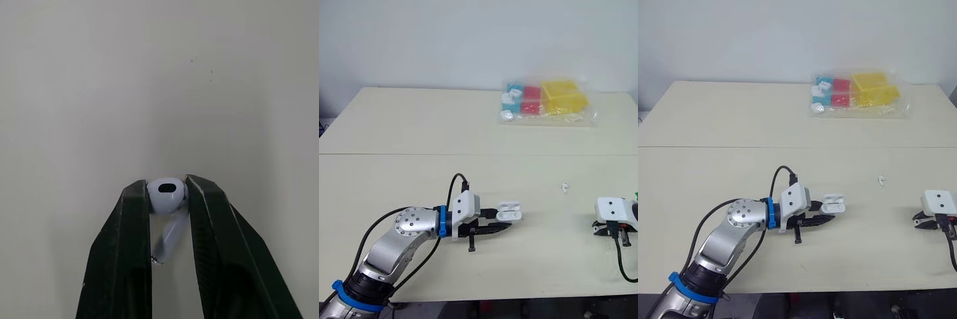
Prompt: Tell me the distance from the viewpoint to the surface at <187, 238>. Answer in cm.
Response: 9.8 cm

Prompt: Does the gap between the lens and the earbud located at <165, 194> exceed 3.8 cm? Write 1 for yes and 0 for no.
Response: 1

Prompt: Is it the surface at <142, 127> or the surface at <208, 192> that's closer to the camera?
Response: The surface at <208, 192>

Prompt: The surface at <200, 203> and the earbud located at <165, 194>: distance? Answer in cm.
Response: 1.6 cm

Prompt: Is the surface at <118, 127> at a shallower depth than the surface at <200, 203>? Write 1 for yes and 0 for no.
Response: 0

